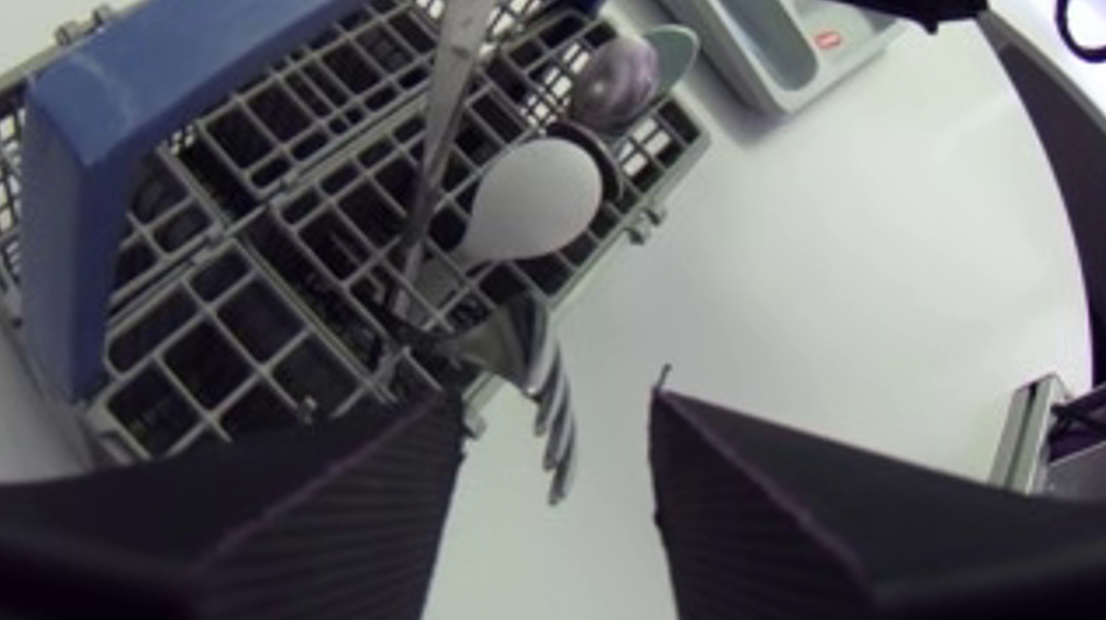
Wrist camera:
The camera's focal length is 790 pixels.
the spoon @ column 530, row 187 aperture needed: 1.4 inches.
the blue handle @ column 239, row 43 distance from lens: 4.0 inches.
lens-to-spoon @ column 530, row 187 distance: 7.7 inches.
